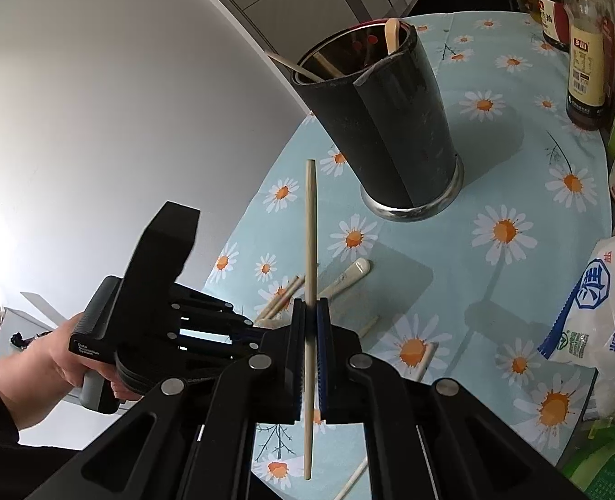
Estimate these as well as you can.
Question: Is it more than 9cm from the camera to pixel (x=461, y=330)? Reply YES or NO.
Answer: YES.

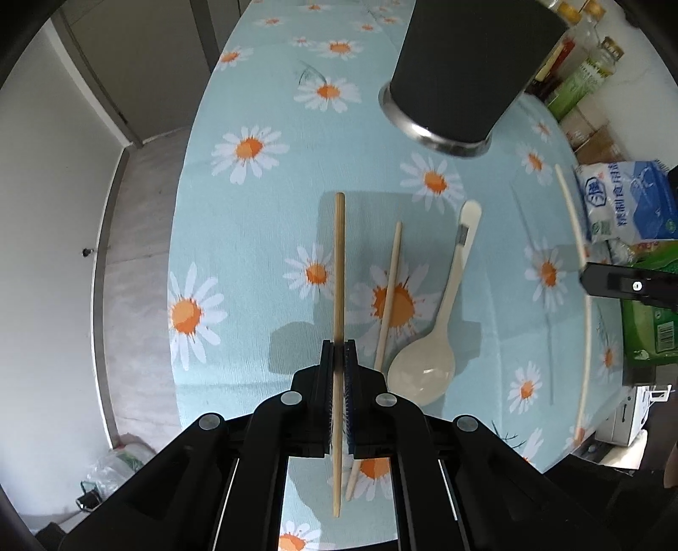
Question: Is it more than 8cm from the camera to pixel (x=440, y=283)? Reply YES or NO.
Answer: YES.

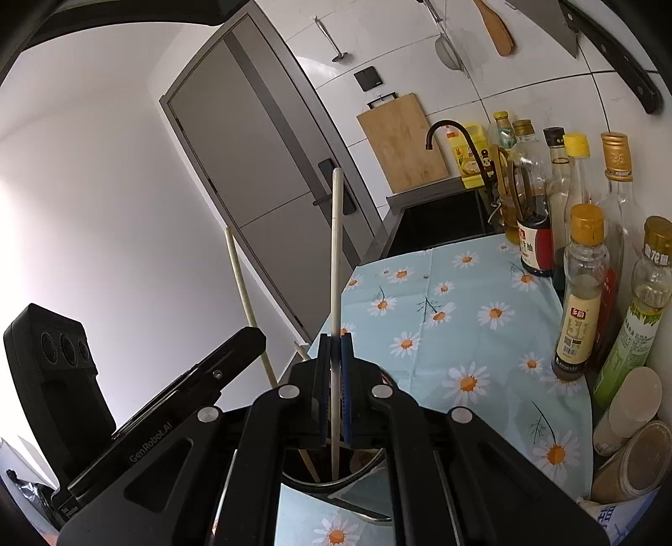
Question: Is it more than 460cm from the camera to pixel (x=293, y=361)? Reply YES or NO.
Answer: NO.

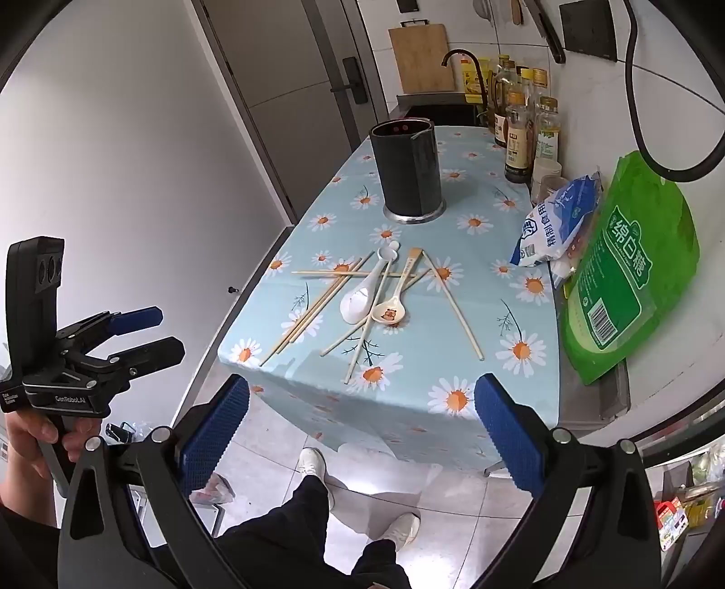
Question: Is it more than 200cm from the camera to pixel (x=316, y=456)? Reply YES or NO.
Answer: NO.

